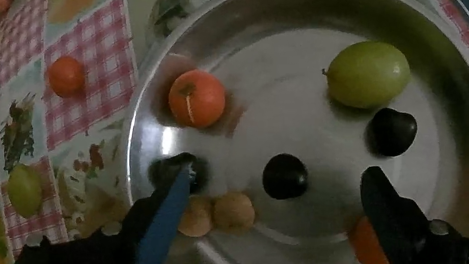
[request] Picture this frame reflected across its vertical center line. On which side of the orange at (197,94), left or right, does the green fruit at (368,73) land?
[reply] left
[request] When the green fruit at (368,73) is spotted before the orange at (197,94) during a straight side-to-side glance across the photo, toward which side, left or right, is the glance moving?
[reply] left
